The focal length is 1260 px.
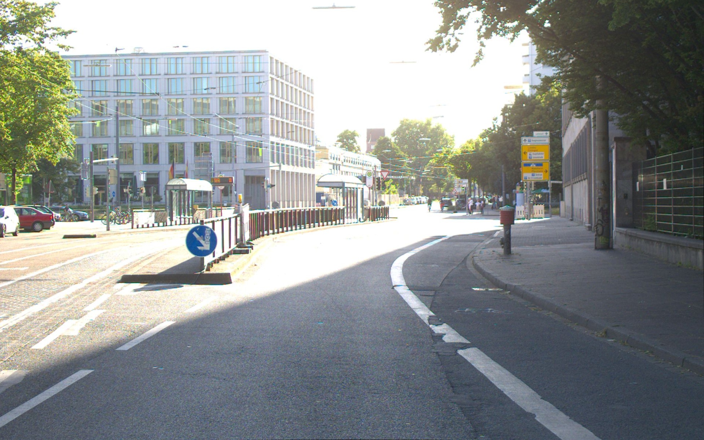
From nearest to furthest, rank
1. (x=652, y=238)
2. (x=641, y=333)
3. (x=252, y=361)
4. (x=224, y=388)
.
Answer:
1. (x=224, y=388)
2. (x=252, y=361)
3. (x=641, y=333)
4. (x=652, y=238)

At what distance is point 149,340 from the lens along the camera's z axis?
13.7 meters

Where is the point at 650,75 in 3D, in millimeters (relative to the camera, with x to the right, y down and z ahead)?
(7122, -3288, 29726)

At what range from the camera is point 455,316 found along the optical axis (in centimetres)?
1756

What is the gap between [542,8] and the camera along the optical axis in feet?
97.5

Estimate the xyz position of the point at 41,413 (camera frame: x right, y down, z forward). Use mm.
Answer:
(-2206, 1406, 8983)

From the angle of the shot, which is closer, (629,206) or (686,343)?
(686,343)

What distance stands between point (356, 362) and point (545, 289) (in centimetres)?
922

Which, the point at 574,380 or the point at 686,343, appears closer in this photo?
the point at 574,380

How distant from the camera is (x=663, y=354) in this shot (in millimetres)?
12926

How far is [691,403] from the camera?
994 centimetres

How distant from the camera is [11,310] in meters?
17.1

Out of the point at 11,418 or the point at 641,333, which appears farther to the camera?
the point at 641,333

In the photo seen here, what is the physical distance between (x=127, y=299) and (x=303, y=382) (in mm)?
8771

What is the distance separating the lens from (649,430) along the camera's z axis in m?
8.75

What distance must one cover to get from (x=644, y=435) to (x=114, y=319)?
876cm

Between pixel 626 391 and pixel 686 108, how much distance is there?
63.1 ft

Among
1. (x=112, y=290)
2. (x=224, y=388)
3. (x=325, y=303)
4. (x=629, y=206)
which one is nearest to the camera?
(x=224, y=388)

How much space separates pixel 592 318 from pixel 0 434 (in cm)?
991

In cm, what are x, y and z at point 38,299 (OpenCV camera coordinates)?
(-472, 126, 1905)

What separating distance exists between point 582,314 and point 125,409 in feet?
29.9

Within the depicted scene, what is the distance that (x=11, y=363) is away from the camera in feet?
38.2

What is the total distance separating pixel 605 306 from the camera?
17.7 m
